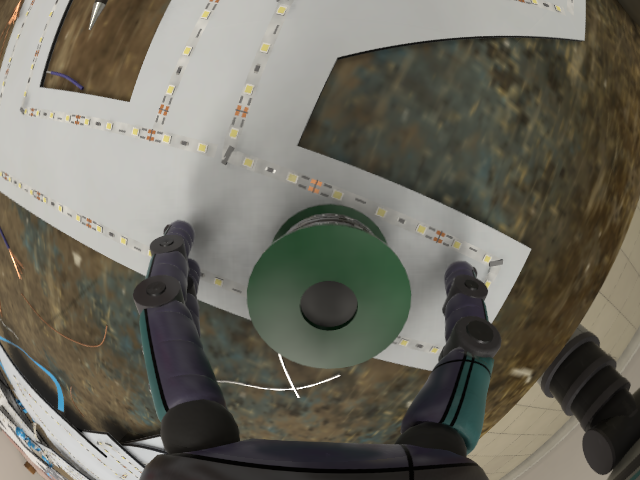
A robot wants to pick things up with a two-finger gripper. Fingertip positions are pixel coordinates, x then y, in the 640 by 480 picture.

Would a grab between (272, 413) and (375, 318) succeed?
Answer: No

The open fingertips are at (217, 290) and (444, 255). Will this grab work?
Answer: Yes

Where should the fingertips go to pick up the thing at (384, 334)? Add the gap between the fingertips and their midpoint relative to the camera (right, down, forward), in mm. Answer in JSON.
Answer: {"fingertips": [[235, 266], [418, 265]], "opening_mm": 68, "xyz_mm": [3, 10, 101]}

